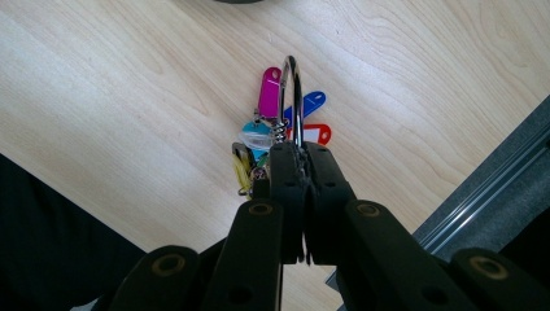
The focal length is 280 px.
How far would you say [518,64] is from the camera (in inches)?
10.26

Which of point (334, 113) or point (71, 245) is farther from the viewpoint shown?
point (71, 245)

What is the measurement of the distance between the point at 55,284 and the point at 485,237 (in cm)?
144.9

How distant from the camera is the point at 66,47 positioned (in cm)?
21.6

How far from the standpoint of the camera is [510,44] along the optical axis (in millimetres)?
256

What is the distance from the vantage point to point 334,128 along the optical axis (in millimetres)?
253

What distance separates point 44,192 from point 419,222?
14.36 inches

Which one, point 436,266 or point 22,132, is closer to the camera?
point 436,266

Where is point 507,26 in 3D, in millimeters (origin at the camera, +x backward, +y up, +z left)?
(-252, 116, -210)

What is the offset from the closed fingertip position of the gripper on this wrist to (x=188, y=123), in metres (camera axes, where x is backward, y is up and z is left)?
(-0.125, 0.033, 0.081)

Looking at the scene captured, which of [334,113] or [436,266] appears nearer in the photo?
[436,266]

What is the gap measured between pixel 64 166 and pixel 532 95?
0.43 m

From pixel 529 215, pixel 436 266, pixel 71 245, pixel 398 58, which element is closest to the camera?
pixel 436 266

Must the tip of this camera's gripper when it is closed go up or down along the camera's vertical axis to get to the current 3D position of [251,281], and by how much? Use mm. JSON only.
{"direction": "down", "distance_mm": 16}

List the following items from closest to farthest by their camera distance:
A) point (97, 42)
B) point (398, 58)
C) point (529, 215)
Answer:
point (97, 42)
point (398, 58)
point (529, 215)

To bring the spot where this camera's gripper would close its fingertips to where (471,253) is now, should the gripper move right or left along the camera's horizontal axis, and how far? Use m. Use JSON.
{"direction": "right", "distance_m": 0.032}

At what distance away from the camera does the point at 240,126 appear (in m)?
0.24

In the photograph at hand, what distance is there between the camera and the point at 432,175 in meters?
0.28

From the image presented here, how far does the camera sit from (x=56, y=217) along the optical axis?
0.27 meters

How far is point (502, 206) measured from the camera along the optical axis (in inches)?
45.62

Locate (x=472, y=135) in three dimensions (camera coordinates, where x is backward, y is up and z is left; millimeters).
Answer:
(-271, 19, -192)

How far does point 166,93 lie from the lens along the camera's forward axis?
0.757 ft

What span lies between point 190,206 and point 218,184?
0.107ft

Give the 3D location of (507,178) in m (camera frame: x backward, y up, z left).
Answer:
(-1.134, -0.093, -0.946)

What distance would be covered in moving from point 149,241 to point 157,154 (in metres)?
0.08

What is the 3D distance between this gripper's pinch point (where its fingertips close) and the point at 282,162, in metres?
0.01

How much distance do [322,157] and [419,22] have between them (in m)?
0.21
